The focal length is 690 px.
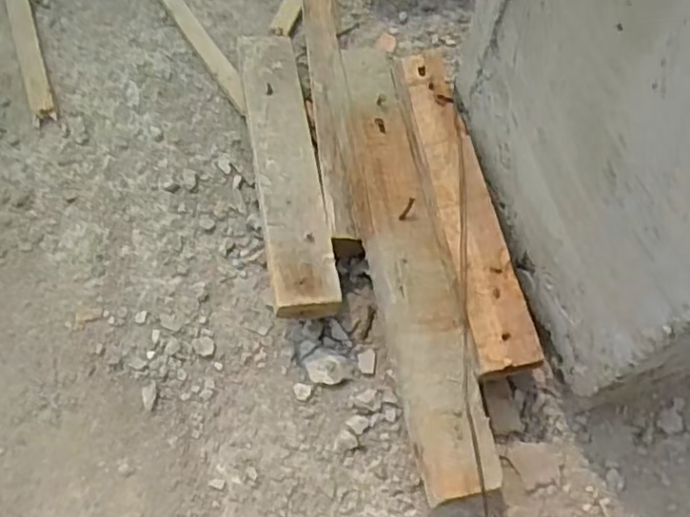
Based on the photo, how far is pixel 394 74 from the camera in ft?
2.114

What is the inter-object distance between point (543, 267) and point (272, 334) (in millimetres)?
245

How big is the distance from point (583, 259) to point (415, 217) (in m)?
0.154

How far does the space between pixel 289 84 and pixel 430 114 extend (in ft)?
0.532

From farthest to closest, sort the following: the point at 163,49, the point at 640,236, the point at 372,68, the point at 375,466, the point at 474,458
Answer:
1. the point at 163,49
2. the point at 372,68
3. the point at 375,466
4. the point at 474,458
5. the point at 640,236

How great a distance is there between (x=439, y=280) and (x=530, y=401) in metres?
0.135

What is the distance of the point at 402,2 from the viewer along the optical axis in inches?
31.74

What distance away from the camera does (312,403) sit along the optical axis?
59.7cm

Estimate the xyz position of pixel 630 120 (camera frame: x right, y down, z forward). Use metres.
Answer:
(0.160, -0.078, 0.388)

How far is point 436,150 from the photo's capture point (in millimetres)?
593

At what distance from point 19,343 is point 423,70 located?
17.52 inches

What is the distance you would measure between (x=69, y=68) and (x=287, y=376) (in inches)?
17.23

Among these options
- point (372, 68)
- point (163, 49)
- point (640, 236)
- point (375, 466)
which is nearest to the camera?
point (640, 236)

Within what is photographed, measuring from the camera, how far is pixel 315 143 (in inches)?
25.34

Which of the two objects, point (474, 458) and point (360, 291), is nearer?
point (474, 458)

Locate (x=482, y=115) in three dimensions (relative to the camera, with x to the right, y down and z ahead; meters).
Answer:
(0.116, -0.121, 0.583)

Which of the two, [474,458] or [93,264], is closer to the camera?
[474,458]

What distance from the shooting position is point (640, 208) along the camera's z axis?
0.402 meters

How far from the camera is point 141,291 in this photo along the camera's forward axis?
2.135ft

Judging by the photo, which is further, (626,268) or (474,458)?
(474,458)

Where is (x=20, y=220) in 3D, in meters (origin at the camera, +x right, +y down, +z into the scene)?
(-0.326, -0.039, 0.686)

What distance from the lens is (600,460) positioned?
0.579 metres

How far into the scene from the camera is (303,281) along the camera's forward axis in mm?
580
